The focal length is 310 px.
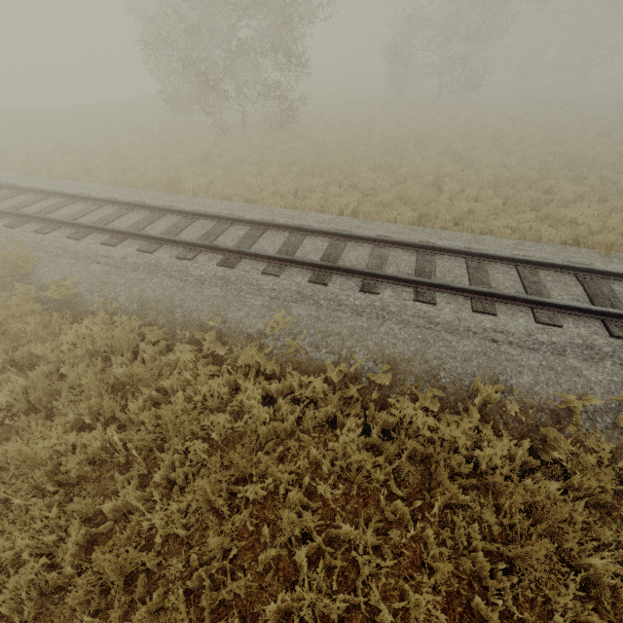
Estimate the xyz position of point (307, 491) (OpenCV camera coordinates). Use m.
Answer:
(-0.06, 2.41, 4.18)

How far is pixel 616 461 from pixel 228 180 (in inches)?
525

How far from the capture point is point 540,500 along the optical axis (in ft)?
12.0

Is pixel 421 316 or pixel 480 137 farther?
pixel 480 137

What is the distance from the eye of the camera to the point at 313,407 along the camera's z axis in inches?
194

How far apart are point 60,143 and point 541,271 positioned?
73.9 feet

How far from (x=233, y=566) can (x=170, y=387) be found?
8.93 ft

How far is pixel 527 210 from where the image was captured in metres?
10.4

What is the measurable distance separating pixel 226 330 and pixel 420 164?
40.7 ft

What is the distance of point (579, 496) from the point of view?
13.1 feet

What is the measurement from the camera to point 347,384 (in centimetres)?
523

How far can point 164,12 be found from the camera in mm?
15266

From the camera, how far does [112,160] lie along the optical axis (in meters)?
14.3

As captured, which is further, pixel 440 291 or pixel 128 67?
pixel 128 67

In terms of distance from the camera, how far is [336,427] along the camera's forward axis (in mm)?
4871

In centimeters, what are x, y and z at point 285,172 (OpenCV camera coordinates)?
(-110, -589, 1323)

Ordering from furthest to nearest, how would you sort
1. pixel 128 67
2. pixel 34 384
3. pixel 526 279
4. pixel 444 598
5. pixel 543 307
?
pixel 128 67 → pixel 526 279 → pixel 543 307 → pixel 34 384 → pixel 444 598

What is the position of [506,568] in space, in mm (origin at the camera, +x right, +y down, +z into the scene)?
(2238, 2953, 3572)

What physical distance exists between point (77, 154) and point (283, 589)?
59.3ft

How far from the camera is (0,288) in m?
6.98

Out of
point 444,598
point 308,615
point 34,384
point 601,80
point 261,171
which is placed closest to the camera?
point 308,615

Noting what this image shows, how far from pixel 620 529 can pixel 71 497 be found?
7007 millimetres

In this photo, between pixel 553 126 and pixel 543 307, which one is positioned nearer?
pixel 543 307
